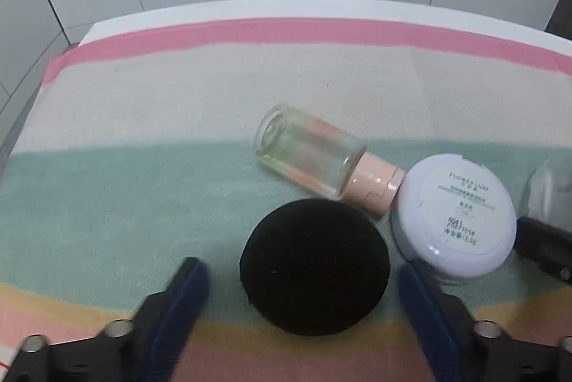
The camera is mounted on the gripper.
What width must the gripper clear to close on the bottle seen at (299, 145), in cm? Answer: about 3 centimetres
Can you estimate how wide the black round sponge puff actually is, in cm? Answer: about 5 centimetres
How far is the bottle seen at (299, 145) from where the picture was taken, in cm? Answer: about 13 centimetres
The cloth seen at (132, 172) from the white compact seen at (454, 219), distance, in cm? Answer: about 15 centimetres
